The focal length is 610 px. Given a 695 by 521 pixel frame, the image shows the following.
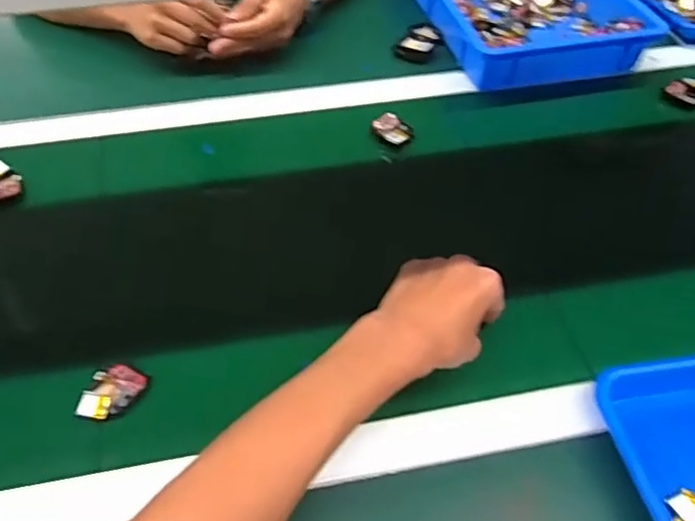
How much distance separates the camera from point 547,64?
2.510 feet

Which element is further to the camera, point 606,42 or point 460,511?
point 606,42

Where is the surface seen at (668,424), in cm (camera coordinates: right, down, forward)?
(24.5, 12.6, 49.1)

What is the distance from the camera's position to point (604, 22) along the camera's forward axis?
868 millimetres

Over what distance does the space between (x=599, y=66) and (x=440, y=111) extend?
0.680ft

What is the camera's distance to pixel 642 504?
1.447ft

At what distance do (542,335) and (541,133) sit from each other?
0.911ft

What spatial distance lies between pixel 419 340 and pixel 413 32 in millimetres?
563

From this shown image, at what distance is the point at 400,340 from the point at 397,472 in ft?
0.40

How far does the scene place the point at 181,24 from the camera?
28.54 inches

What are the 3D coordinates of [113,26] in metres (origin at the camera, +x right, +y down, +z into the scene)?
(-0.293, -0.294, 0.750)

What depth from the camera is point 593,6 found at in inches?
34.91

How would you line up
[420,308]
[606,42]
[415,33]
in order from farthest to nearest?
1. [415,33]
2. [606,42]
3. [420,308]

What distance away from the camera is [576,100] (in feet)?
2.60

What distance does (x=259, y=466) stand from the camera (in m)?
0.31

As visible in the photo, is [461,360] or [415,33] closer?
[461,360]

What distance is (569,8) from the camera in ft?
2.93

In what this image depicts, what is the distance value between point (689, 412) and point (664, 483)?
0.07m

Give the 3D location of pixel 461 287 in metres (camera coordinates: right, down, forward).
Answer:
(0.082, 0.019, 0.453)

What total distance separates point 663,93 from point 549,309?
15.19 inches

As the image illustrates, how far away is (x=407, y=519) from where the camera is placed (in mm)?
451

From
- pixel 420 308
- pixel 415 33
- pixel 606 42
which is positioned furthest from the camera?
pixel 415 33

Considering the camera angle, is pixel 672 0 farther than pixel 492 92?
Yes
